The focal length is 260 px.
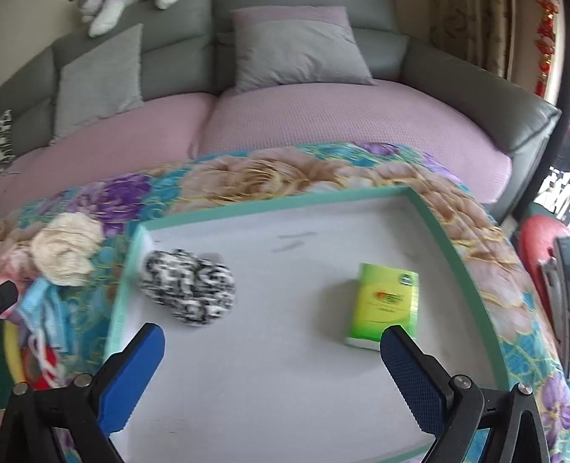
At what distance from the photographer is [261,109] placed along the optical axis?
1.767 ft

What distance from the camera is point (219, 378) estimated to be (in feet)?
0.541

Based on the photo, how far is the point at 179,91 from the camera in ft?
2.602

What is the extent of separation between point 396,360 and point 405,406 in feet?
0.319

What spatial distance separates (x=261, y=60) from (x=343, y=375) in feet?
2.498

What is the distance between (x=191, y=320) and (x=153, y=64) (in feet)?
3.131

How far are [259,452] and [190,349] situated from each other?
0.097m

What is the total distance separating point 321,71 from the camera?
644 mm

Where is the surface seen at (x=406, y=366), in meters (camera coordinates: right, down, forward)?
(0.046, 0.048, 0.079)

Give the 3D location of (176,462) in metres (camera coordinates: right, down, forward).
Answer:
(-0.075, 0.163, 0.117)

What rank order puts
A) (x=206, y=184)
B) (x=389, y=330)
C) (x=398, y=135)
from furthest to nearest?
(x=398, y=135) > (x=206, y=184) > (x=389, y=330)

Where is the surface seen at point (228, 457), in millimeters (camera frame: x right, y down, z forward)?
(-36, 152, 124)

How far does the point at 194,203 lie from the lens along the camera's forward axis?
30.8 centimetres

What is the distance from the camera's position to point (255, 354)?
0.177m

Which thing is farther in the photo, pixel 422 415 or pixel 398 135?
pixel 398 135

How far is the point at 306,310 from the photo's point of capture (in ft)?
0.654

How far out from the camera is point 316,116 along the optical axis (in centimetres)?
49.1

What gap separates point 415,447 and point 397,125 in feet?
1.743

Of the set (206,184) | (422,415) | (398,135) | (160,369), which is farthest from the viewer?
(398,135)

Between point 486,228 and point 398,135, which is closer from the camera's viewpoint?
point 486,228

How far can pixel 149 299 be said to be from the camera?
21.3 cm

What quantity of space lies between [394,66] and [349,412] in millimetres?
1103
